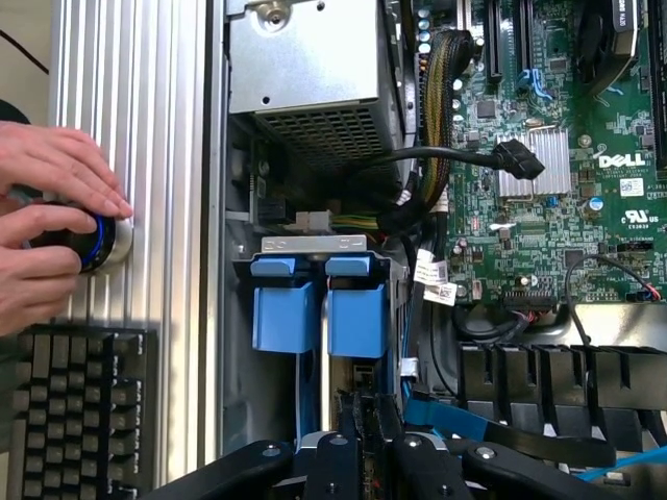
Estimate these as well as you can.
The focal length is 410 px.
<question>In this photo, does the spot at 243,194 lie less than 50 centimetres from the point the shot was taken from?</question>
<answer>yes</answer>
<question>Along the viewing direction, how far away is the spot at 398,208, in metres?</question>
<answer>Close to 0.23 metres.</answer>
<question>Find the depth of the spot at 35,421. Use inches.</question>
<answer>Around 13 inches.</answer>
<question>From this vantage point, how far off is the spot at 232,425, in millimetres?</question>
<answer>Close to 178 millimetres.</answer>
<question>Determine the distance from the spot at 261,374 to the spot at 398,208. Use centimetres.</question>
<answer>That's roughly 12 centimetres.</answer>
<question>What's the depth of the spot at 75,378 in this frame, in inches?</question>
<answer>Looks like 13 inches.</answer>
